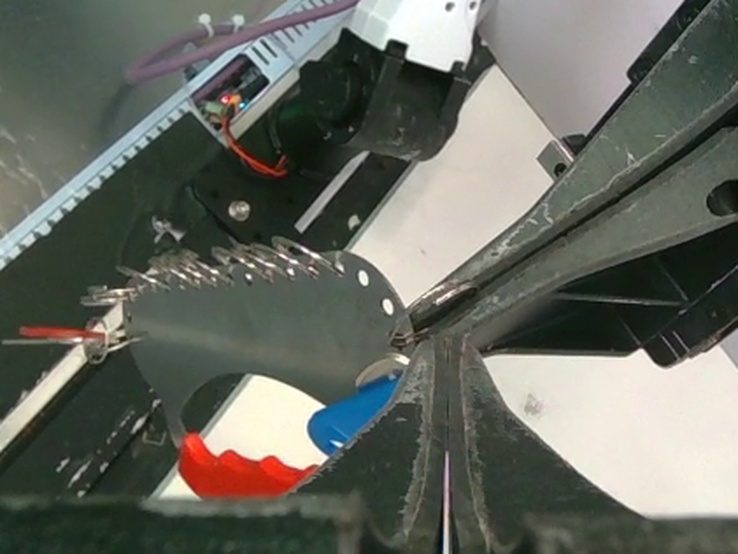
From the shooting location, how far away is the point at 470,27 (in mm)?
459

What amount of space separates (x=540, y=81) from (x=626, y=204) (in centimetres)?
67.3

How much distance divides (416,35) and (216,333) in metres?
0.278

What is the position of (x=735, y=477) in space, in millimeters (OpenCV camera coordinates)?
(409, 225, 802)

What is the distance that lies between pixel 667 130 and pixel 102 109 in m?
0.414

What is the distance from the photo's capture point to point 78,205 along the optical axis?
476 millimetres

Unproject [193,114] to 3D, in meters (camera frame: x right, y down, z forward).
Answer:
(-0.118, -0.111, 0.533)

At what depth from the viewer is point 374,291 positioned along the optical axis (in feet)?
0.601

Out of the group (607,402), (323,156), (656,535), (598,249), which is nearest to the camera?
(656,535)

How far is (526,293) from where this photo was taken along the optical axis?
171mm

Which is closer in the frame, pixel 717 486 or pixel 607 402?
pixel 607 402

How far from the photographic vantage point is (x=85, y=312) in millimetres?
463

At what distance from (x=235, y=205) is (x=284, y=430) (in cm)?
15.6

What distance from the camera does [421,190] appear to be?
2.120 feet

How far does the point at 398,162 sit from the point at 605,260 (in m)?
0.482

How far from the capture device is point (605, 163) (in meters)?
0.171

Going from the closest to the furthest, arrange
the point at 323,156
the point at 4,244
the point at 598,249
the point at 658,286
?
the point at 598,249
the point at 658,286
the point at 4,244
the point at 323,156

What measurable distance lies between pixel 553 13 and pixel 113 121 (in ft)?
1.478

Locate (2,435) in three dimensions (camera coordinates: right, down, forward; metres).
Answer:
(-0.193, 0.084, 0.425)

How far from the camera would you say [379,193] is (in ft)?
2.034

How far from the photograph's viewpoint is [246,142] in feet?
1.795

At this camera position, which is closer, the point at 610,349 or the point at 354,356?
the point at 354,356

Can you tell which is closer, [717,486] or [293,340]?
[293,340]
